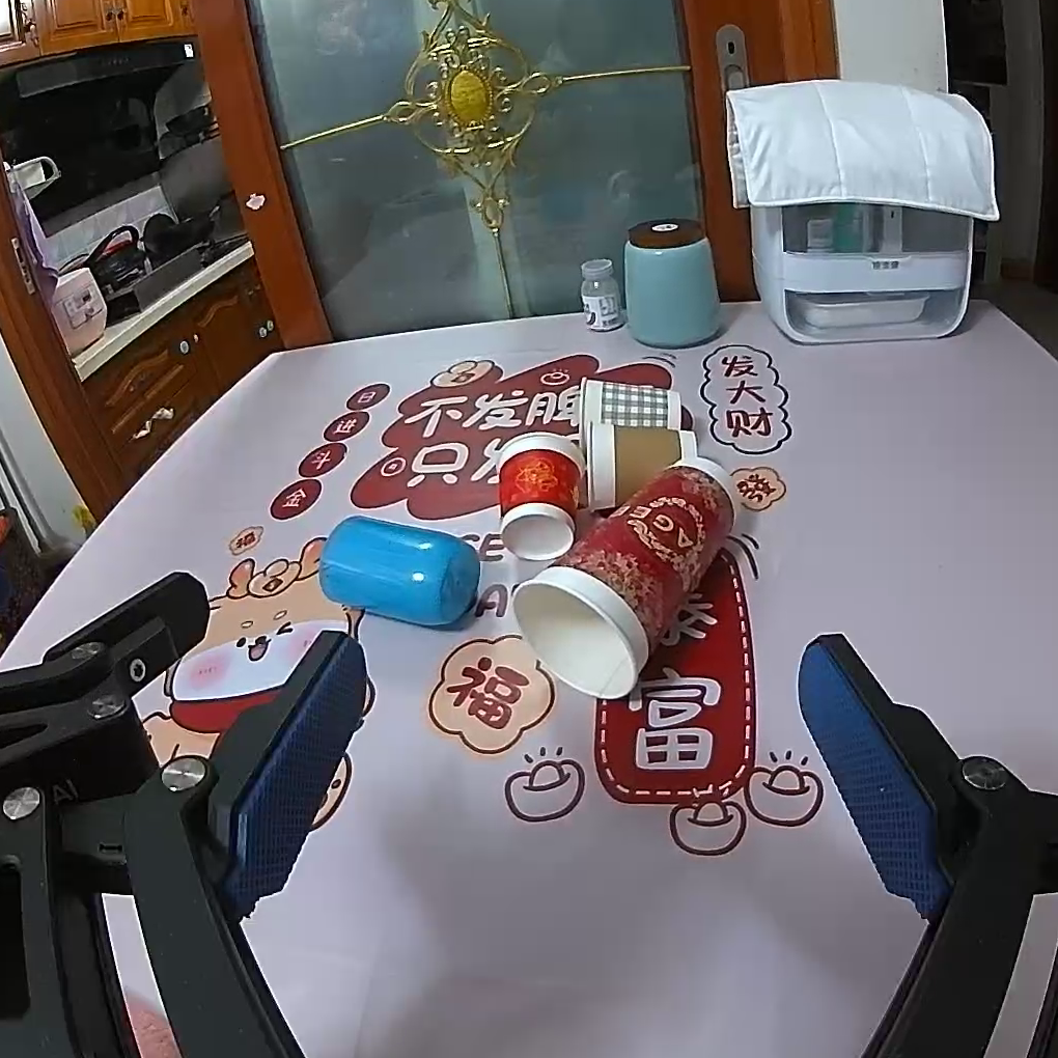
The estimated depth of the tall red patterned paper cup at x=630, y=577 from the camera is 35.4 cm.
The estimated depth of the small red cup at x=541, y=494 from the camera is 46.7 cm.
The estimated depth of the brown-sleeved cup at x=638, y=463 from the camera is 48.7 cm.
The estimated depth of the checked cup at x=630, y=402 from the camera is 54.6 cm.
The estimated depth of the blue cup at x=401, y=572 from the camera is 42.3 cm.
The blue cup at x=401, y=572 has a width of 6.9 cm.
